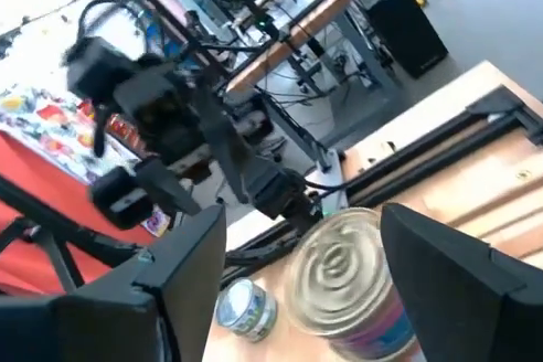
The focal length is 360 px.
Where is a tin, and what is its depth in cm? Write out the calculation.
Location: (246, 307)
Opposite edges: (232, 331), (262, 289)
Size in the image = √((262 - 232)² + (331 - 289)²) = 52 px
True size ≈ 8.0 cm
Depth = focal length · true size / size in the image = 360 · 8.0 / 52 = 55.4 cm
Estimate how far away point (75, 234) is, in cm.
66.1
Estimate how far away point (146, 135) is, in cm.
32.4
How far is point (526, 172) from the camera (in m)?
0.266
